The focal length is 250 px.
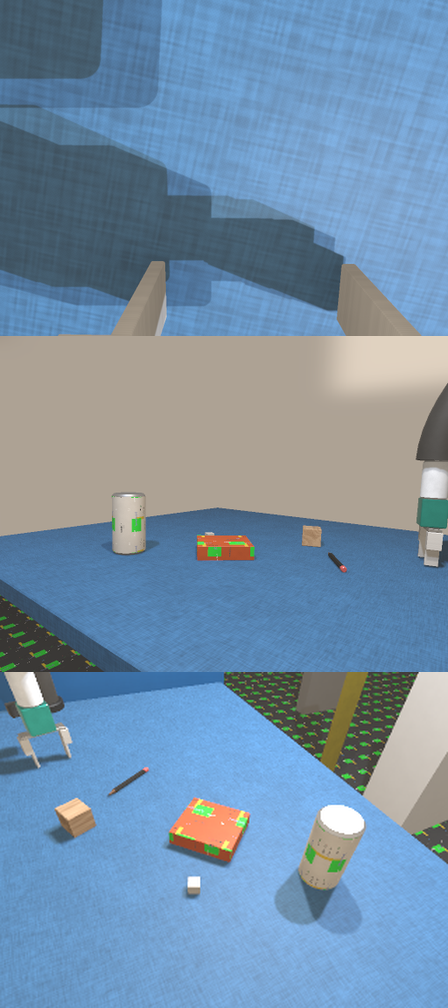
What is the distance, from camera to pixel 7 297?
0.10 m

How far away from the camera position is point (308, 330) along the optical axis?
0.320 feet

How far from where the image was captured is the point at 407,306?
0.10m

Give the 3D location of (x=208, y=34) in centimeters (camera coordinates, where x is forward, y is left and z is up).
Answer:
(8.0, 0.5, 4.2)

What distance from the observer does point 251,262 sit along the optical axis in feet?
0.30

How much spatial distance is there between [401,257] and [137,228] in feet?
0.32

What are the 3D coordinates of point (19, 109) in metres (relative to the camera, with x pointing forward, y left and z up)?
(0.084, 0.068, 0.020)

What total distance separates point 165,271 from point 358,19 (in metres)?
0.11

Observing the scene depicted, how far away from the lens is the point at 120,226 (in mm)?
91

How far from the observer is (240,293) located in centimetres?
9.5

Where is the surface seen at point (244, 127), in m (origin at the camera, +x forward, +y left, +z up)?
(0.085, -0.007, 0.014)

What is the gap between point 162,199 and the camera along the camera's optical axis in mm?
89

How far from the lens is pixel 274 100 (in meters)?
0.08

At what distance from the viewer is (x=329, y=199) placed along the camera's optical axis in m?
0.09
